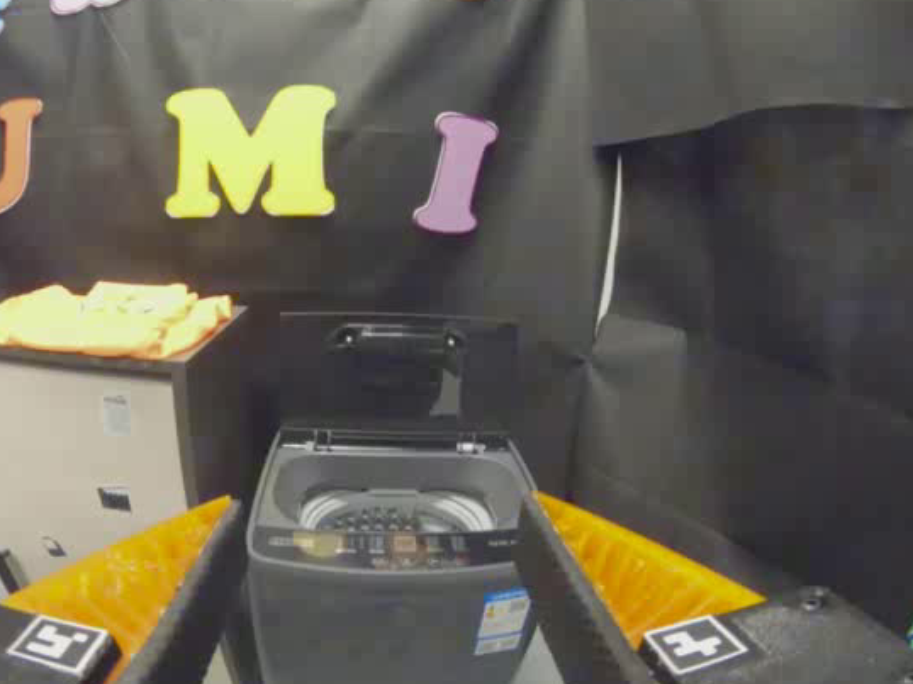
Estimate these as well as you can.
To reach where the lid sits, must the small toy washing machine @ <394, 611> move closer to the camera or farther from the camera?
Answer: Farther
Should the lid go down or up in the frame in order to reach the small toy washing machine @ <394, 611>?
Answer: Down
